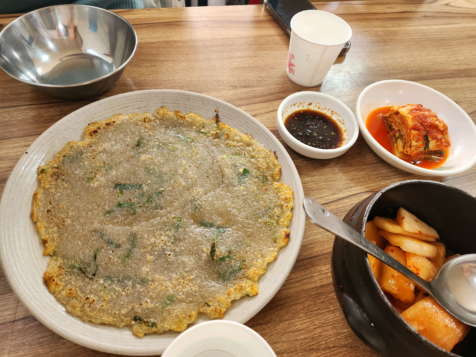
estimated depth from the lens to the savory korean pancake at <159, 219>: 32.3cm
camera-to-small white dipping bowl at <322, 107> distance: 42.8cm
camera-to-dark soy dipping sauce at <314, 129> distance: 41.1cm
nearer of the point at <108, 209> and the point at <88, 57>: the point at <108, 209>
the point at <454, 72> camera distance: 52.5cm
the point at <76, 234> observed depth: 31.0cm
